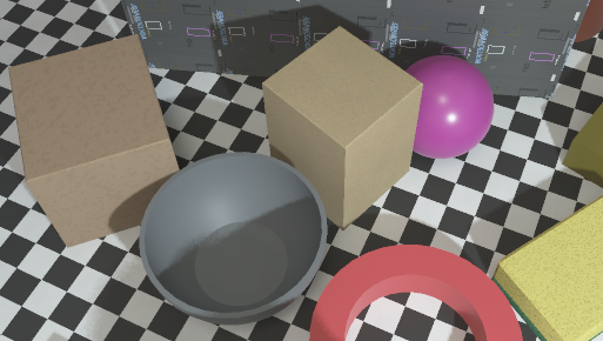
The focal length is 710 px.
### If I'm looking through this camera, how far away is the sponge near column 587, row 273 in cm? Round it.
approx. 40cm

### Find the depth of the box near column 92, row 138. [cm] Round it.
approx. 40cm

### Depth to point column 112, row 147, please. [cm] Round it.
approx. 40cm

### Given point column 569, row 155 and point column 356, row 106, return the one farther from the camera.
point column 569, row 155

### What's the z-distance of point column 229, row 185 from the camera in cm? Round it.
approx. 44cm

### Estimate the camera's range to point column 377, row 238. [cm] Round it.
approx. 45cm

